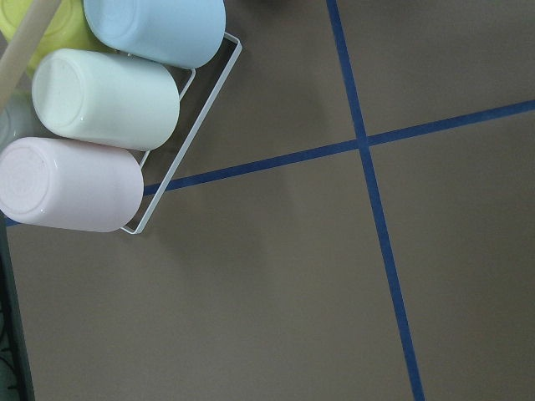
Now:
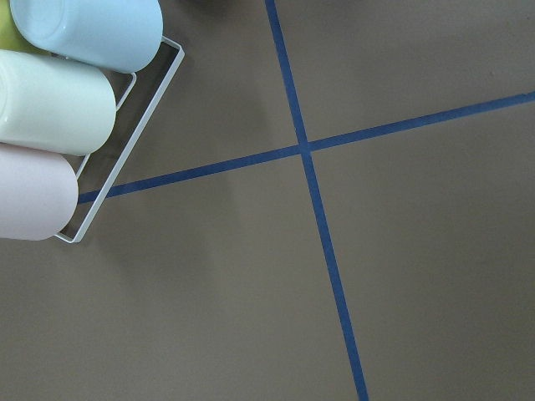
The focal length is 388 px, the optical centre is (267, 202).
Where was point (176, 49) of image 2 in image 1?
[234, 43]
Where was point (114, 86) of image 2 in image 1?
[176, 82]
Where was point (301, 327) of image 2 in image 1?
[356, 325]
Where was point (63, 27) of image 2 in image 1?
[135, 27]
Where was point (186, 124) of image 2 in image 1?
[243, 118]
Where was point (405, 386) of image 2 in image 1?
[464, 389]
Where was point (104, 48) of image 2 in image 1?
[171, 45]
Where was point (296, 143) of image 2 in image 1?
[354, 137]
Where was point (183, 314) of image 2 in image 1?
[238, 306]
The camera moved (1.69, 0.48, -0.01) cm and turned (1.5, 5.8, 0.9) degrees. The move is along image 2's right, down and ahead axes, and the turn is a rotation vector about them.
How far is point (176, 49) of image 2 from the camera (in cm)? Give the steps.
Match in image 1: (234, 43)
Lens distortion: small
Corrected for the turn = (234, 43) rotated by (-1.5, -5.8, -0.9) degrees = (192, 53)
Parallax in x = 192 - 176 = 16 px
Pixels from centre = 192 - 267 = -75 px
Depth = (focal length * move right - pixels from centre * move ahead) / parallax = (388 * 1.69 - (-75) * (-0.01)) / 16 = (655.72 - 0.75) / 16 = 654.97 / 16 = 40.9 cm
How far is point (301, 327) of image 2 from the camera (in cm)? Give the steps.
Match in image 1: (356, 325)
Lens distortion: small
Corrected for the turn = (356, 325) rotated by (-1.5, -5.8, -0.9) degrees = (318, 333)
Parallax in x = 318 - 301 = 17 px
Pixels from centre = 318 - 267 = 51 px
Depth = (focal length * move right - pixels from centre * move ahead) / parallax = (388 * 1.69 - 51 * (-0.01)) / 17 = (655.72 - (-0.51)) / 17 = 656.23 / 17 = 38.6 cm
